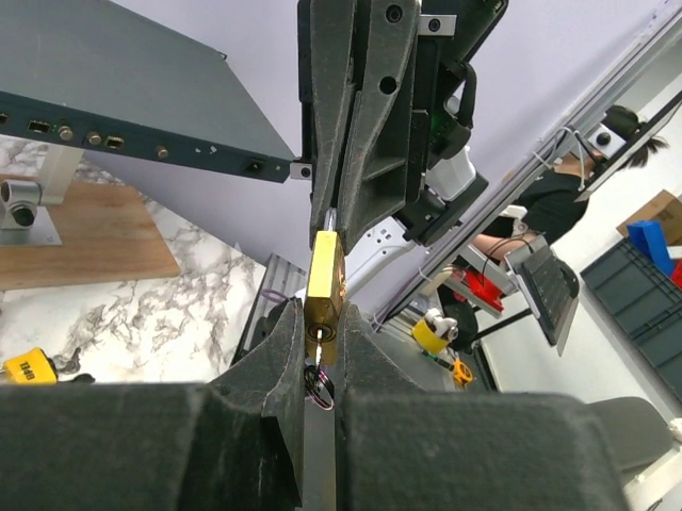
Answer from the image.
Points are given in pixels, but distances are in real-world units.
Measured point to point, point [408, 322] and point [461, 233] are 34.0 cm apart.
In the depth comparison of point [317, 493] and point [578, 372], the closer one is point [317, 493].
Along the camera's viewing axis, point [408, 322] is 112.4 cm out.
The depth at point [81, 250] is 63.3 cm.
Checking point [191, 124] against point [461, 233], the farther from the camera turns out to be point [461, 233].
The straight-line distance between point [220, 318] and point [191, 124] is 36.6 cm.
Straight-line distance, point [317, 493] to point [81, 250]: 50.7 cm.
